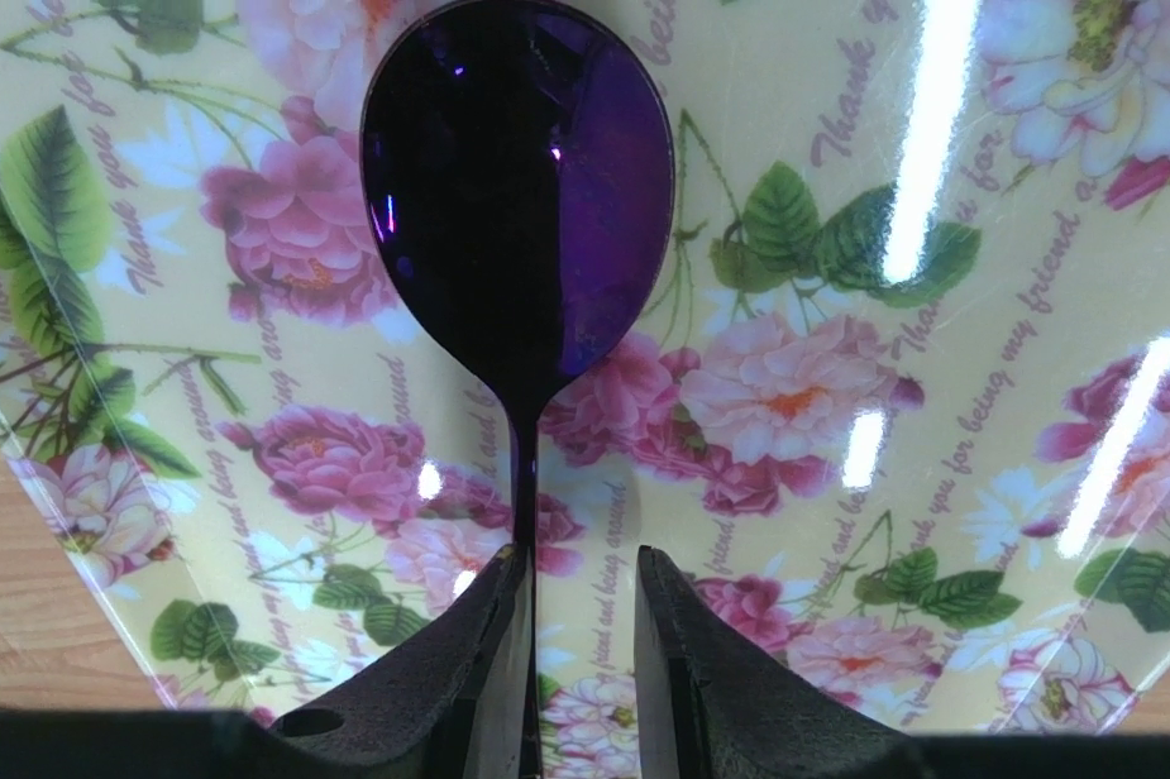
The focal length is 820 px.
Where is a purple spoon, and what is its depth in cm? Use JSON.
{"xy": [516, 128], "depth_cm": 10.0}
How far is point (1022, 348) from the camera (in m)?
0.127
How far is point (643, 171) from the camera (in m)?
0.103
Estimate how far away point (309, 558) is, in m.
0.172
